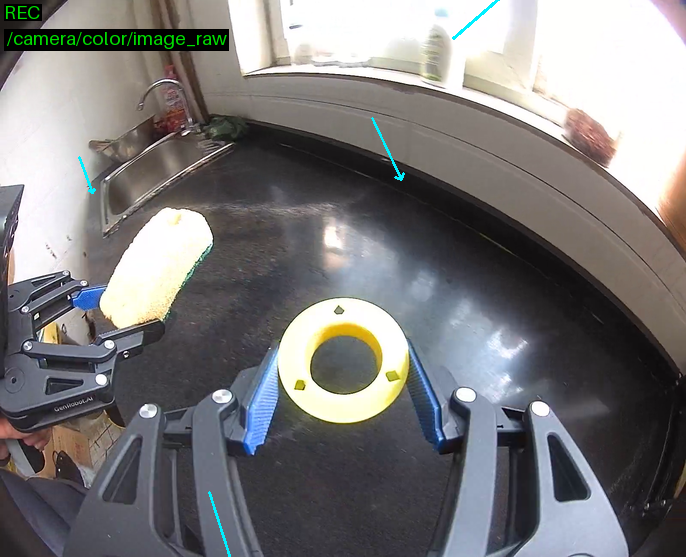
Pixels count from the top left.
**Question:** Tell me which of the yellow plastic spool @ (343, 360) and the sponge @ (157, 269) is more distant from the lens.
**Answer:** The yellow plastic spool

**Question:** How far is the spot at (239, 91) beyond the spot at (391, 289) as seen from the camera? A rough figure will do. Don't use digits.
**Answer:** Twenty-two centimetres

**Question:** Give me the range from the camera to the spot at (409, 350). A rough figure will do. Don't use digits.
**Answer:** Eleven centimetres

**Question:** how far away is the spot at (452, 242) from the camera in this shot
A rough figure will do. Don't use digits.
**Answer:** Thirty-three centimetres

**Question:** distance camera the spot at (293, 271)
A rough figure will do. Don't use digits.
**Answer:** Thirty-one centimetres

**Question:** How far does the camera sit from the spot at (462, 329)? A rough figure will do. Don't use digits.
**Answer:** Twenty-five centimetres

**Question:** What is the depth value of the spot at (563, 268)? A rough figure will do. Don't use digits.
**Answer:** Twenty-six centimetres

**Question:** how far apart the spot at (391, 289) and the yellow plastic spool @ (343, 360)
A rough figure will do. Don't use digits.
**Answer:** Ten centimetres

